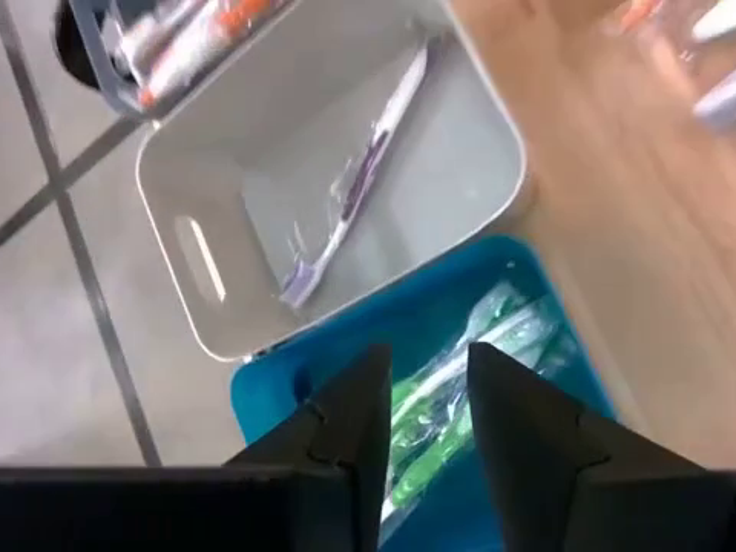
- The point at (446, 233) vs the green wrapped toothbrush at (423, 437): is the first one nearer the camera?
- No.
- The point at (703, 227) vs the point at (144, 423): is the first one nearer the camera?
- Yes.
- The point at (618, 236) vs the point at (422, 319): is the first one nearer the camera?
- Yes.
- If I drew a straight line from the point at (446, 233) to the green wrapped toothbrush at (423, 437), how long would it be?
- Roughly 11.4 cm.
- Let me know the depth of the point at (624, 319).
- Close to 24.6 cm.
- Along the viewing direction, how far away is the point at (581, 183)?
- 25.5 cm, roughly.
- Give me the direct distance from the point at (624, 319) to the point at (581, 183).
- That's roughly 7.4 cm.
